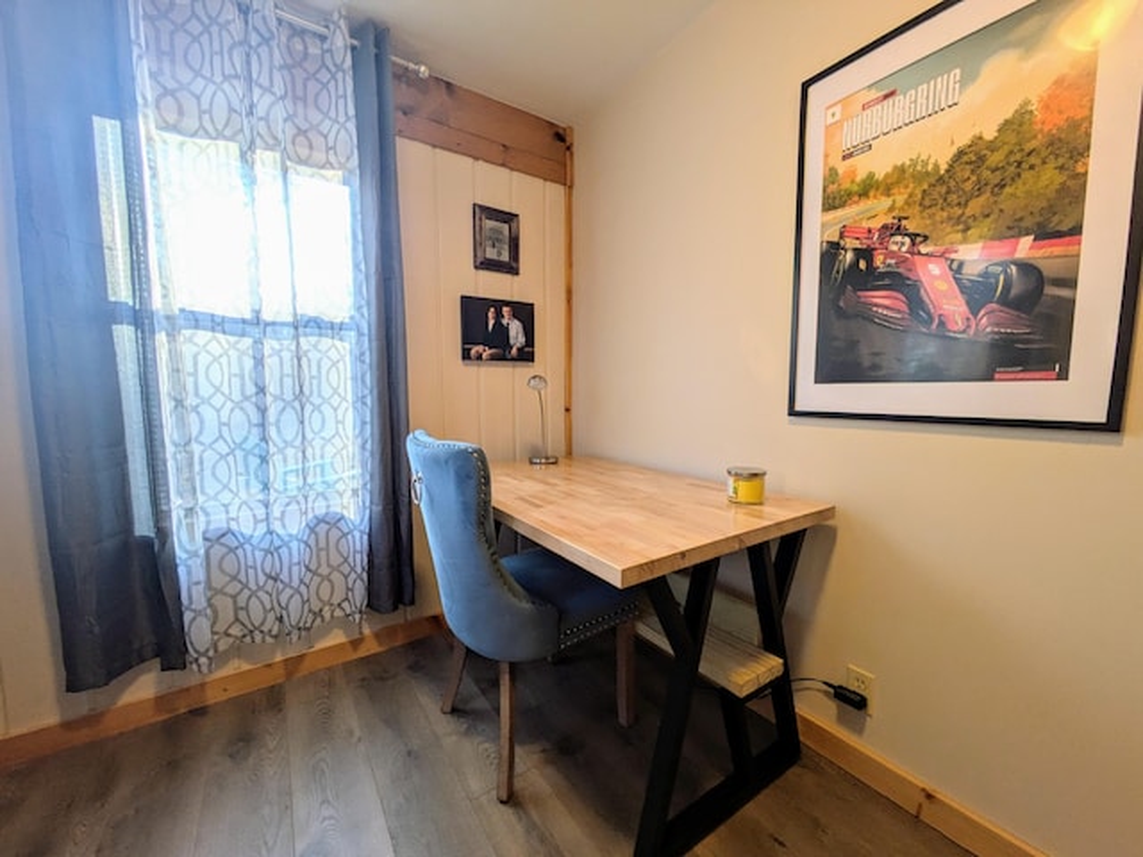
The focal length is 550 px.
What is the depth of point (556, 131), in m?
2.448
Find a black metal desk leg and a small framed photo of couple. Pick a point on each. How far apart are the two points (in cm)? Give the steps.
Black metal desk leg: at (772, 625), depth ≈ 151.6 cm
Small framed photo of couple: at (497, 331), depth ≈ 231.8 cm
Offset across the image ≈ 127.9 cm
Depth offset = 231.8 - 151.6 = 80.2 cm
Straight-line distance = √(offset across the image² + depth offset²) = √(127.9² + 80.2²) = 151.0 cm
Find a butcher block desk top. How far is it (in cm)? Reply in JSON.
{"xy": [638, 515], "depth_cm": 143.8}
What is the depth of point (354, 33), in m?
1.867
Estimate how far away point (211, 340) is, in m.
1.676
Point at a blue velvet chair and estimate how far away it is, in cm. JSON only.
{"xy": [506, 584], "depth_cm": 137.7}
